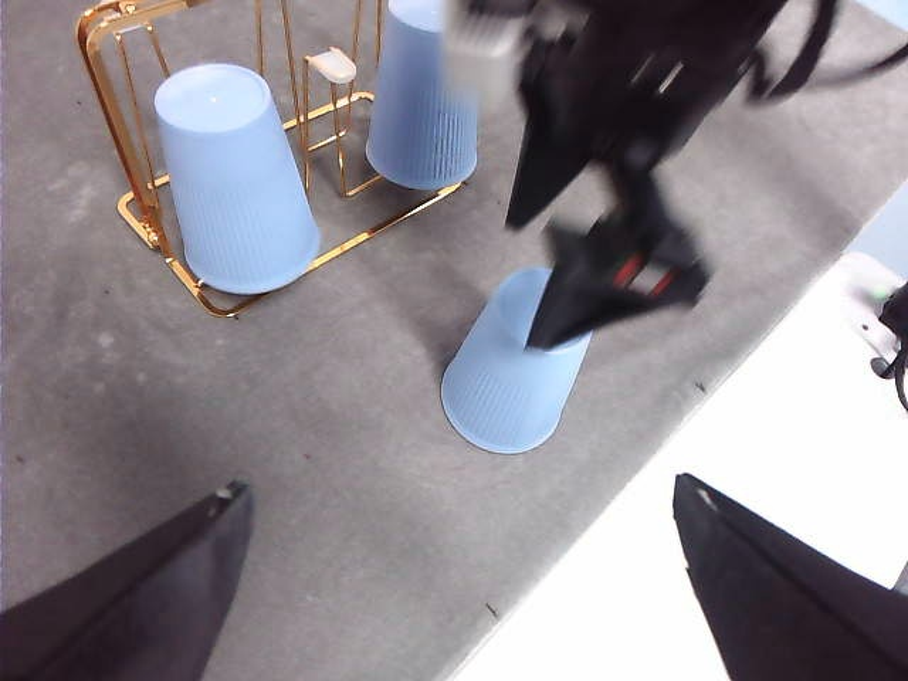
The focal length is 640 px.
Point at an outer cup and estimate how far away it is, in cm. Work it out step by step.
Location: (247, 226)
Endpoints: (193, 67), (267, 290)
Size in the image = √((267 - 193)² + (290 - 67)²) = 235 px
True size ≈ 12.5 cm
Distance from the camera = focal length × true size / size in the image = 640 × 12.5 / 235 = 34.0 cm
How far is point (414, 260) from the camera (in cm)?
48.7
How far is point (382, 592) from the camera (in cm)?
36.3
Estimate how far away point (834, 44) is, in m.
0.756
